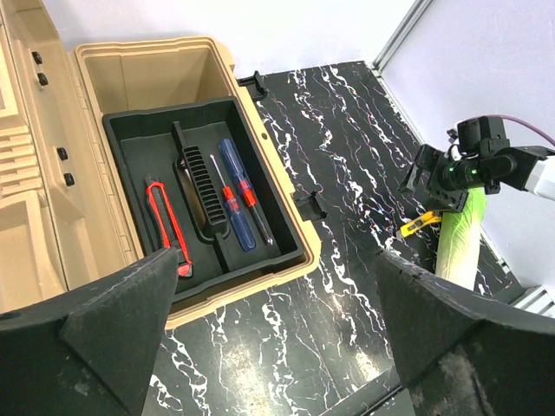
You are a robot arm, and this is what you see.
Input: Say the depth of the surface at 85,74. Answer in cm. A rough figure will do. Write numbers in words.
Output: forty-nine centimetres
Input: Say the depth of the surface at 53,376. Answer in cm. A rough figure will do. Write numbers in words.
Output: seven centimetres
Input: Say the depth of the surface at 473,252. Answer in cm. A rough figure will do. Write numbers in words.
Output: seventy-one centimetres
